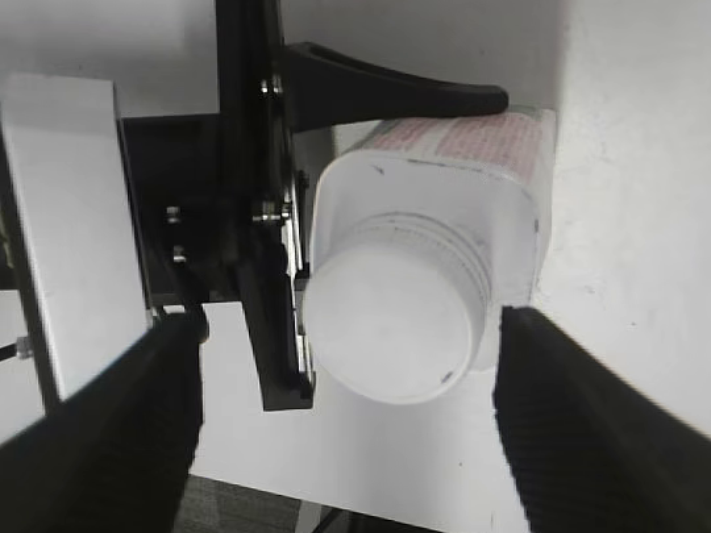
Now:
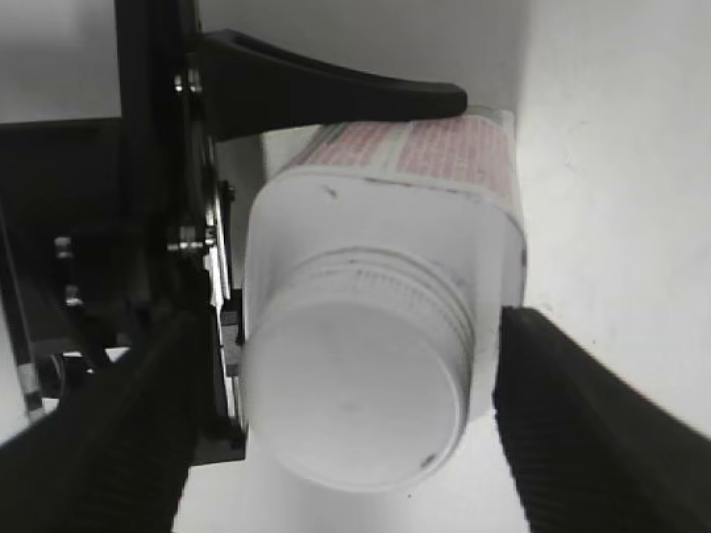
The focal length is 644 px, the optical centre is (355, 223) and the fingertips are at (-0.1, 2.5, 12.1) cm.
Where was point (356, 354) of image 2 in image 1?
[392, 289]
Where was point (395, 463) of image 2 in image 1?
[421, 379]
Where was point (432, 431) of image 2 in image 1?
[450, 352]
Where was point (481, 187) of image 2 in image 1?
[503, 167]
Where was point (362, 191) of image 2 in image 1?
[404, 169]
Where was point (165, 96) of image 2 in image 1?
[253, 97]
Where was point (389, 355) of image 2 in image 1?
[417, 291]
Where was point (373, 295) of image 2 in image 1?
[406, 246]
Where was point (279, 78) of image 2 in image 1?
[346, 81]
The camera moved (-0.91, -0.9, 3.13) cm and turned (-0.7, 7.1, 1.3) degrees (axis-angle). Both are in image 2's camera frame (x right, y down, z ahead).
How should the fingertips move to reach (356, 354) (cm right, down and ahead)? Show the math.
Match in image 1: (392, 289)
Lens distortion: small
With the camera's turn undone = (392, 289) rotated by (0.7, -7.1, -1.3) degrees = (314, 281)
Disparity in y = 281 - 354 = -73 px
Pixels from centre = 281 - 223 = 58 px
Depth = (focal length * move down - pixels from centre * move ahead) / disparity = (644 * (-0.9) - 58 * 3.13) / (-73) = (-579.6 - 181.54) / (-73) = -761.14 / (-73) = 10.4 cm
Right of the camera = (x - centre x) * depth / focal length = (356 - 355) * 10.4 / 644 = 0.0 cm
Down from the camera = (y - centre y) * depth / focal length = (354 - 223) * 10.4 / 644 = 2.1 cm
From the fingertips = (right, down, depth) - fingertips = (0.0, 2.1, 10.4) - (-0.1, 2.5, 12.1) = (0.1, -0.4, -1.7) cm
Would closing now pinch that exact spot? maybe
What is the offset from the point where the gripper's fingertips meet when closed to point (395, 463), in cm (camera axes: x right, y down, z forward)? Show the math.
Match in image 1: (421, 379)
Lens distortion: small
With the camera's turn undone = (421, 379) rotated by (0.7, -7.1, -1.3) degrees = (344, 369)
Disparity in y = 369 - 463 = -94 px
Pixels from centre = 369 - 223 = 146 px
Depth = (focal length * move down - pixels from centre * move ahead) / disparity = (644 * (-0.9) - 146 * 3.13) / (-94) = (-579.6 - 456.98) / (-94) = -1036.58 / (-94) = 11.0 cm
Right of the camera = (x - centre x) * depth / focal length = (395 - 355) * 11.0 / 644 = 0.7 cm
Down from the camera = (y - centre y) * depth / focal length = (463 - 223) * 11.0 / 644 = 4.1 cm
From the fingertips = (right, down, depth) - fingertips = (0.7, 4.1, 11.0) - (-0.1, 2.5, 12.1) = (0.8, 1.6, -1.1) cm
Would closing now pinch that exact spot? maybe
